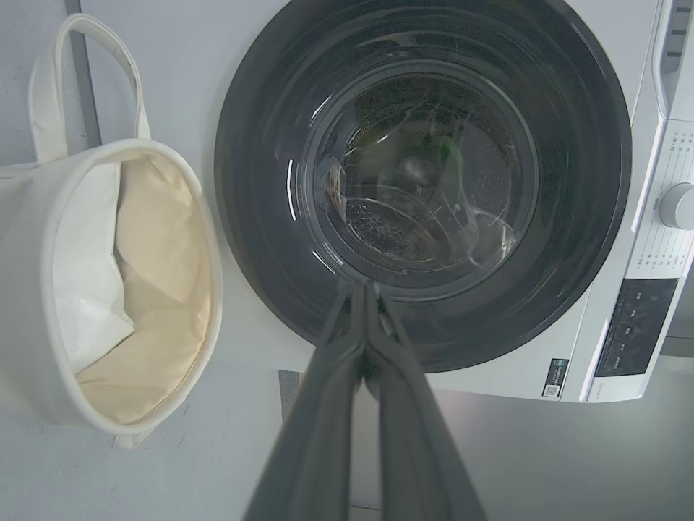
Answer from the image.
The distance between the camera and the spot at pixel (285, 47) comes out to 15 inches.
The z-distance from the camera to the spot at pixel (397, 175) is 19 inches.
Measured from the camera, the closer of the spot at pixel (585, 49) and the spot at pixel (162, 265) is the spot at pixel (585, 49).
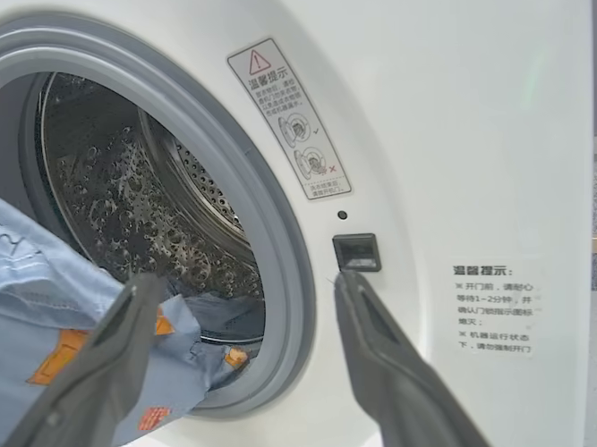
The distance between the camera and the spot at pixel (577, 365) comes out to 8 inches.
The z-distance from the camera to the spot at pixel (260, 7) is 7 inches.
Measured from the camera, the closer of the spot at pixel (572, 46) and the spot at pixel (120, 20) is the spot at pixel (572, 46).
